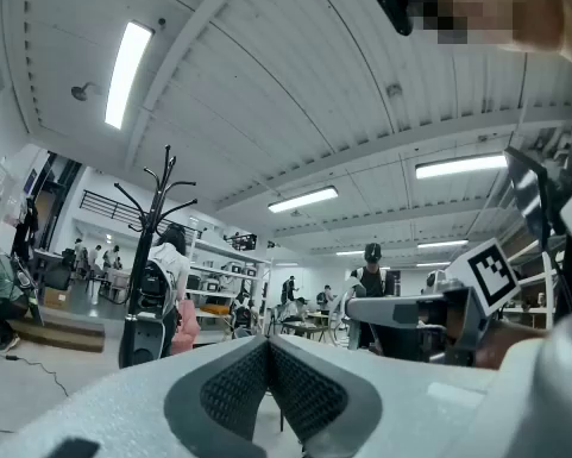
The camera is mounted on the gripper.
1. Compare the depth of the surface at (400, 355) and the surface at (173, 121); which is closer to the camera?
The surface at (400, 355)
2. Which one is closer up, the surface at (167, 135) or the surface at (337, 248)?
The surface at (167, 135)
3. Find the distance between the surface at (294, 319) and the camera. (in metres)
4.07 m
4. Measure the surface at (337, 248) to the surface at (167, 135), straight line. (in metres)
4.72 m
5. How far back from the lens is the surface at (249, 171) (metres)?
2.60 m
6. Not the pixel distance, the real one: how far is the surface at (230, 199) from the surface at (173, 121) (metres)?
1.82 m
